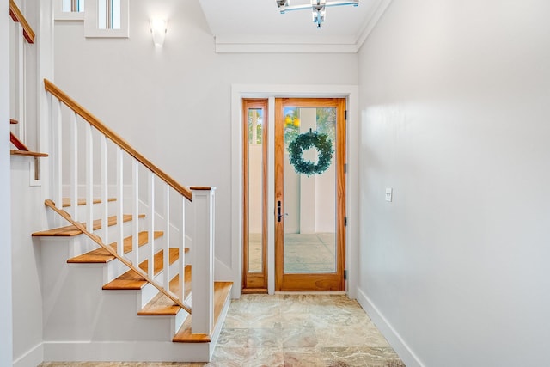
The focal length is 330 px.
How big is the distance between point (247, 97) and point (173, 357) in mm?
2565

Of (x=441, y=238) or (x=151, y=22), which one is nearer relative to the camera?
(x=441, y=238)

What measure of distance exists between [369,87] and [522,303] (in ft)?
7.70

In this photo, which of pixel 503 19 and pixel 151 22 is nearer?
pixel 503 19

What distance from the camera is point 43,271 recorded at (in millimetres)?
2285

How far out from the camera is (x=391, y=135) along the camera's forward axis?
2551 millimetres

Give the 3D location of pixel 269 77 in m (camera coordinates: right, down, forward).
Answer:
(-0.06, -1.12, 3.51)

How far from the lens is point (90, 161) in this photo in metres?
2.38

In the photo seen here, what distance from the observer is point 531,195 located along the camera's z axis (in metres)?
1.20

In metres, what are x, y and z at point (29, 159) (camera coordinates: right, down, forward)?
(-1.65, -0.16, 2.24)

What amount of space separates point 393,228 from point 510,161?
4.24 feet

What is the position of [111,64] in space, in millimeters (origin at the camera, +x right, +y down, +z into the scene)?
(-1728, -1252, 3506)

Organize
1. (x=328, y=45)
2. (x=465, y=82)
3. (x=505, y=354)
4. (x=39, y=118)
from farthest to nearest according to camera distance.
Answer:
(x=328, y=45)
(x=39, y=118)
(x=465, y=82)
(x=505, y=354)

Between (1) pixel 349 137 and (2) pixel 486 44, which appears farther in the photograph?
(1) pixel 349 137

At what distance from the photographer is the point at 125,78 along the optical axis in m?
3.51

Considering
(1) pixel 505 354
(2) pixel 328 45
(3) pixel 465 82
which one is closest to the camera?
(1) pixel 505 354

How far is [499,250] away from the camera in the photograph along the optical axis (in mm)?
1356

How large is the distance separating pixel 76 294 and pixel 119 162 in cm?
95

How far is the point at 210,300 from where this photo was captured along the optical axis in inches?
89.7

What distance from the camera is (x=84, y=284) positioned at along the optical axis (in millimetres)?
2297

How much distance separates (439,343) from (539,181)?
1.12 metres

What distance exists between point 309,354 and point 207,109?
2491 millimetres

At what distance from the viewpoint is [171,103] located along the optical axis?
3.51 metres
